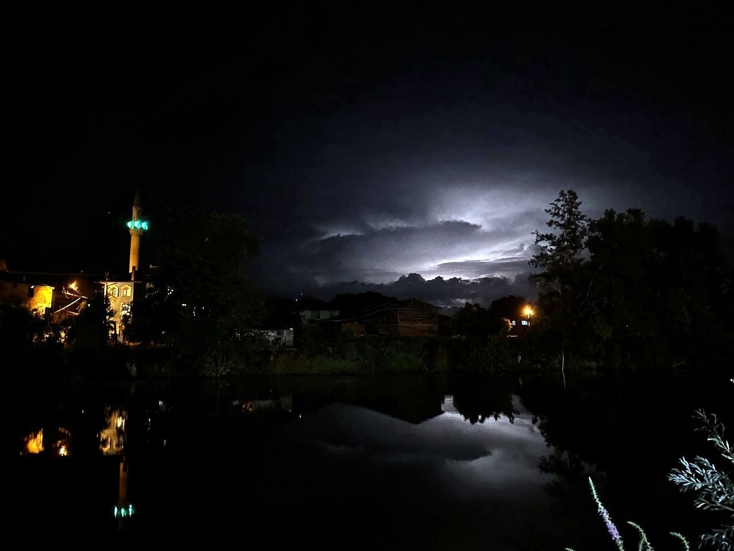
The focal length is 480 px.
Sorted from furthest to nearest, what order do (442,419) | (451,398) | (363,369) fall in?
(363,369) > (451,398) > (442,419)

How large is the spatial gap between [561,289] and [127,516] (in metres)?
24.5

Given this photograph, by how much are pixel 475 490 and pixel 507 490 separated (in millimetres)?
683

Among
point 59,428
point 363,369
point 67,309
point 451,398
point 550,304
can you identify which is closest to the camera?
point 59,428

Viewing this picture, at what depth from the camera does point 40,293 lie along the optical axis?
4497 centimetres

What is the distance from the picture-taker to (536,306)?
29078 mm

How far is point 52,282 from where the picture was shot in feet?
171

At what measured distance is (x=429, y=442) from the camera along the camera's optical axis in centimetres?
1439

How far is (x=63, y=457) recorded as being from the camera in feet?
37.8

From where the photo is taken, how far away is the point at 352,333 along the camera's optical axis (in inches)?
1816

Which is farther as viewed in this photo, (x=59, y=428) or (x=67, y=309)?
(x=67, y=309)

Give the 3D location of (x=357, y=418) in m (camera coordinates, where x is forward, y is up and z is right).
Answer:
(17.84, -5.34, -0.35)

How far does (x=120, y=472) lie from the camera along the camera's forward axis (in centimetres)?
1048

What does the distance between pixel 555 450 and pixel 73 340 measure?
24.3 m

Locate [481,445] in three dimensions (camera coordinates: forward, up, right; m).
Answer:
(14.18, -5.04, 3.41)

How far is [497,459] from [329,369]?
67.9ft

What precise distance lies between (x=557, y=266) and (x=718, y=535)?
2718 centimetres

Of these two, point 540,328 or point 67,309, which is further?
point 67,309

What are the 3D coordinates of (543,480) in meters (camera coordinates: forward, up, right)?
(10.80, -4.62, 3.99)

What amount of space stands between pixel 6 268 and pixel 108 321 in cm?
3242

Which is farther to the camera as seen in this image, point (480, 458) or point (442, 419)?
point (442, 419)

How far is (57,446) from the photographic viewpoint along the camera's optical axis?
1241cm

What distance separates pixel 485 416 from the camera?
62.3 ft
